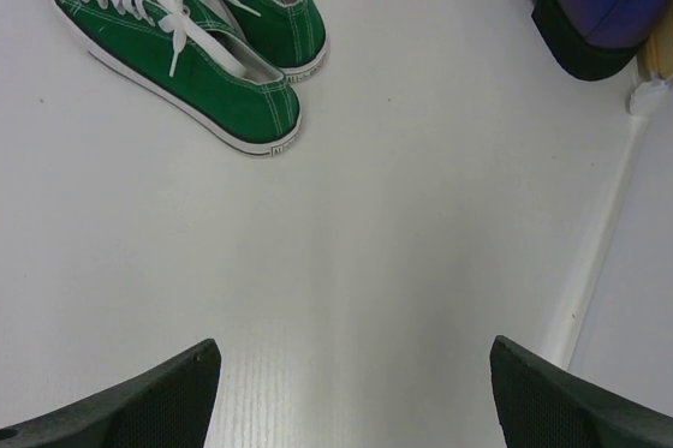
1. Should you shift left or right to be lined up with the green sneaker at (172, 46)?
left
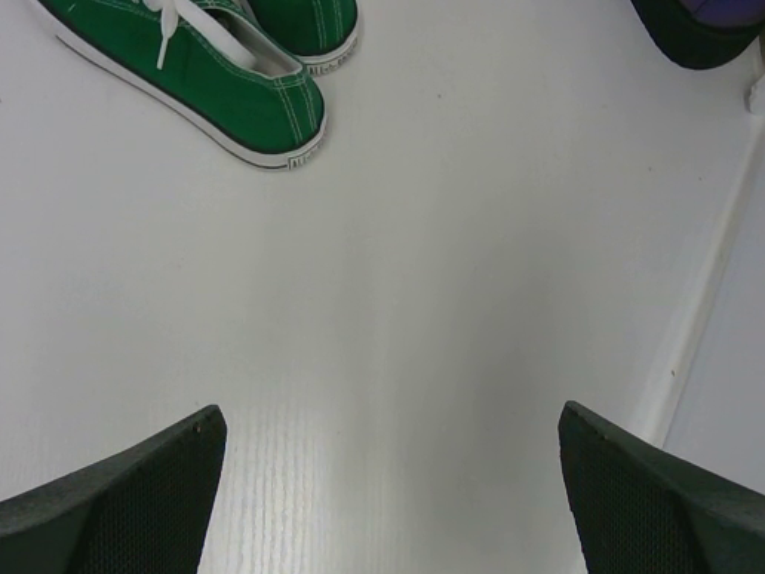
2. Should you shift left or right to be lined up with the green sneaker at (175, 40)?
left
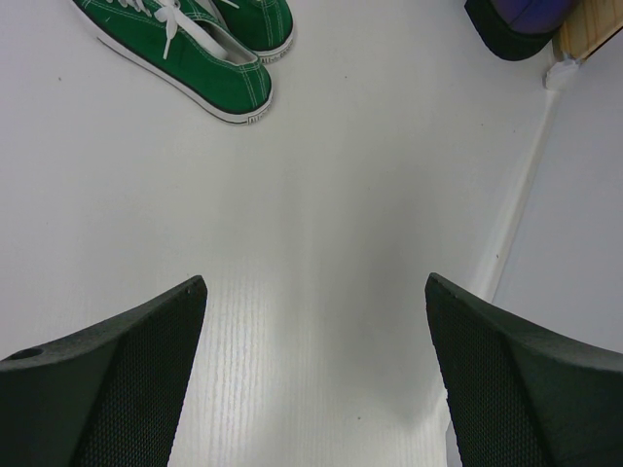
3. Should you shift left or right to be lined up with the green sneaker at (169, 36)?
left
